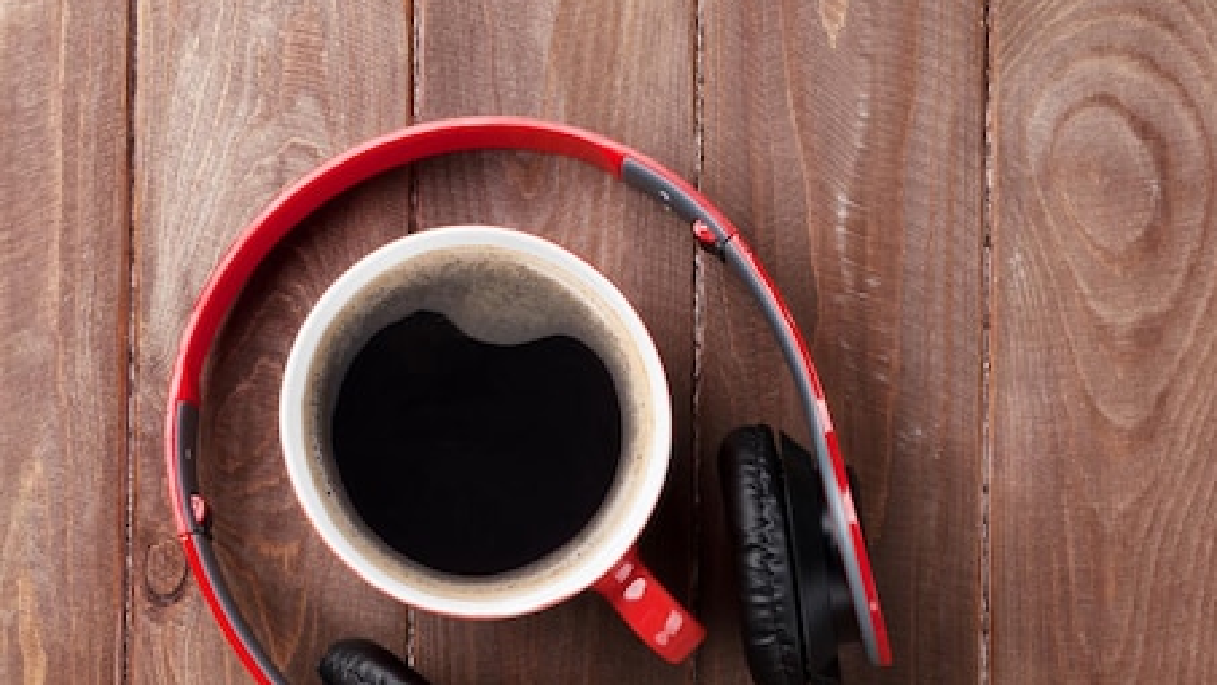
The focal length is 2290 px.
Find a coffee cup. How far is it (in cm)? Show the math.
Pixel: (484, 431)
Opposite edges: (339, 280), (689, 651)
Apparent size = √((689 − 339)² + (651 − 280)²) = 510 px
Actual size ≈ 11.8 cm
Depth = focal length × actual size / apparent size = 2290 × 11.8 / 510 = 53.0 cm
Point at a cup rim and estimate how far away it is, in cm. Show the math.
Pixel: (544, 570)
Opposite edges: (382, 245), (560, 600)
Apparent size = √((560 − 382)² + (600 − 245)²) = 397 px
Actual size ≈ 9.1 cm
Depth = focal length × actual size / apparent size = 2290 × 9.1 / 397 = 52.5 cm
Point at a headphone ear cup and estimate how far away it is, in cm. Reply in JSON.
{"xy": [764, 560], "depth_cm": 52.5}
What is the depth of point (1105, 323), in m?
0.576
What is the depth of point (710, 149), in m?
0.572
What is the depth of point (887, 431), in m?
0.572
